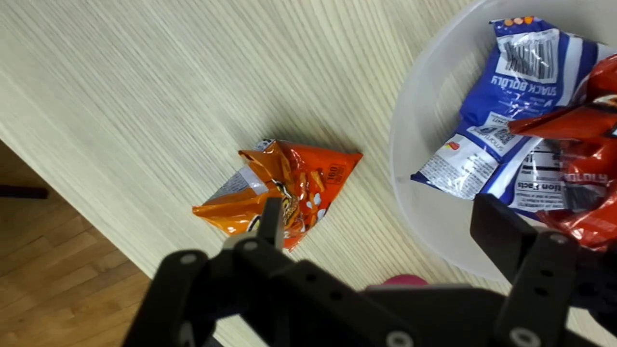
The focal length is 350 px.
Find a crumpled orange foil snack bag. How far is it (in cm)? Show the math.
Location: (308, 193)
Opposite edges: (244, 162), (325, 214)
Size in pixels = √((325 - 244)² + (214 - 162)²) = 96 px
True size ≈ 7.6 cm
Distance from the camera = focal length · true size / size in pixels = 350 · 7.6 / 96 = 27.7 cm
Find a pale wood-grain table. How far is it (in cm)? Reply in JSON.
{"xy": [145, 106], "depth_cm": 29.4}
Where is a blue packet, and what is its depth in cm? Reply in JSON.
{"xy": [511, 108], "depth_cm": 23.9}
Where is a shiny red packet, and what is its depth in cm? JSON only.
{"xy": [595, 161], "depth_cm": 22.0}
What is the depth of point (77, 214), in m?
1.233
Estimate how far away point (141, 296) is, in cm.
135.6
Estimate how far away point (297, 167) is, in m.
0.261
